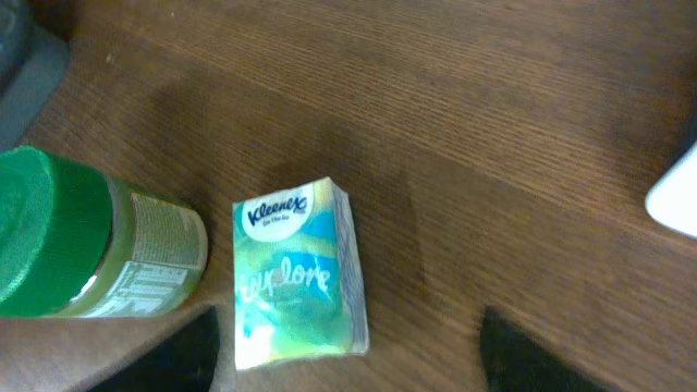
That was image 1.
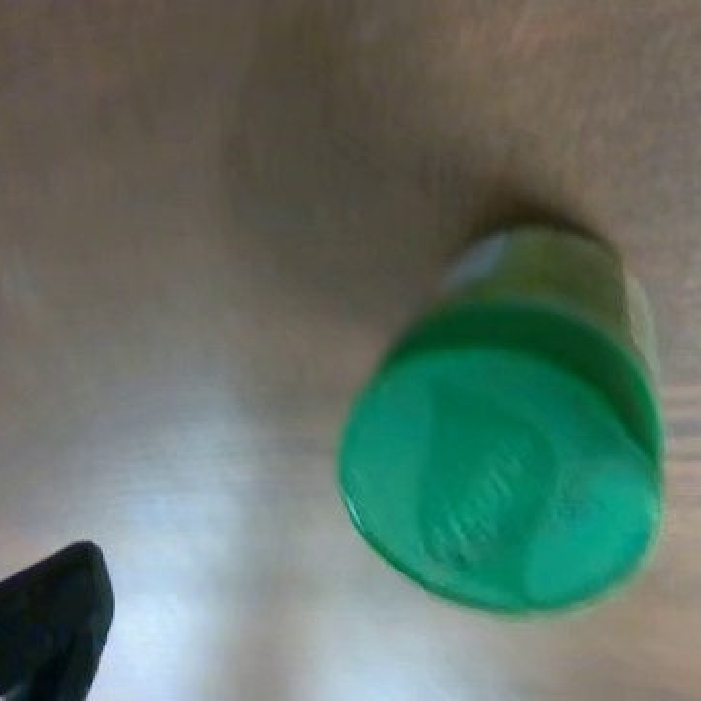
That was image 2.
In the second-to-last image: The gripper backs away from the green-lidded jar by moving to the right.
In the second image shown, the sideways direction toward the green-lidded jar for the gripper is right.
